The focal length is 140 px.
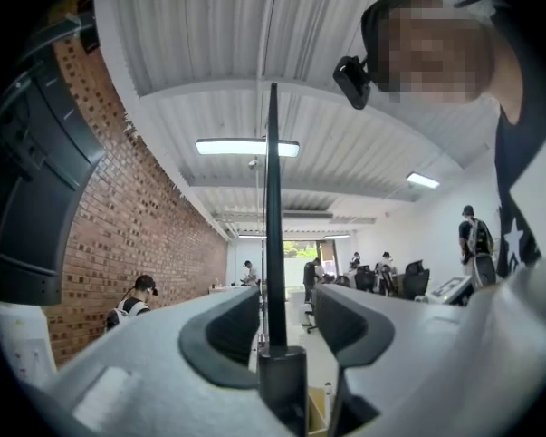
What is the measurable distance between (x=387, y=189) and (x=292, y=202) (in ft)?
7.258

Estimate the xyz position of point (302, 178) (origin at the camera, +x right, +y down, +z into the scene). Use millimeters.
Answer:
(525, -715, 2325)

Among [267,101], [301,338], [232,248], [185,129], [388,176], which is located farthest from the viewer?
[232,248]

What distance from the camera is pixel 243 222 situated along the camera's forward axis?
3770 mm

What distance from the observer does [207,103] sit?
3.711 ft

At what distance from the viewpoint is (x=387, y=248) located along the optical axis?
10.462 ft

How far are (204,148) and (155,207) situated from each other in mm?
914

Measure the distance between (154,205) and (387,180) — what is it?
12.707ft

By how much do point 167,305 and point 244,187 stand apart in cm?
212.5

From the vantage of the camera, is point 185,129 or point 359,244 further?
point 359,244

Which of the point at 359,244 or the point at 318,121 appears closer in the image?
the point at 318,121

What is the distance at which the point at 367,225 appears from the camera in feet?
12.790

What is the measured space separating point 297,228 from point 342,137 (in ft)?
8.435

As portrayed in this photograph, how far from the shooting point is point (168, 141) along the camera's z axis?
148.1cm

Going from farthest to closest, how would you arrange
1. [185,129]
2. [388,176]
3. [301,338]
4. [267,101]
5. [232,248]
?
[232,248] → [388,176] → [301,338] → [185,129] → [267,101]

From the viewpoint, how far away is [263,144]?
1248 mm

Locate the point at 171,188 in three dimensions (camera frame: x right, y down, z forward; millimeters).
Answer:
(-1425, -427, 1658)

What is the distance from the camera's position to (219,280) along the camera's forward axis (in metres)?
3.654

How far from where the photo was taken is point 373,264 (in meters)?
3.490

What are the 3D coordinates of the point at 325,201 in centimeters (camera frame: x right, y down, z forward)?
(120.3, -38.8, 299.8)

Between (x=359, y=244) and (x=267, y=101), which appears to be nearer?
(x=267, y=101)

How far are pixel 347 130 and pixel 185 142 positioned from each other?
2.142m

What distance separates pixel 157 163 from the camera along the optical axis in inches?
51.13
